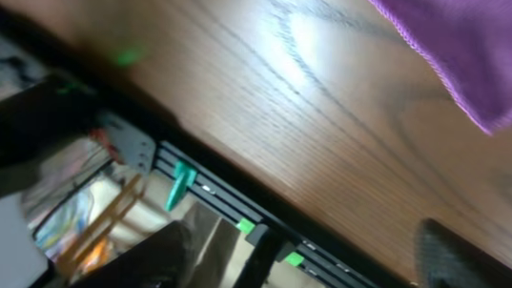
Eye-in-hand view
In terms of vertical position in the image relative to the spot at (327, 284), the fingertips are further up.
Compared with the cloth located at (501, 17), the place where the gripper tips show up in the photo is lower.
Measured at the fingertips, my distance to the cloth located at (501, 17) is 166 millimetres.
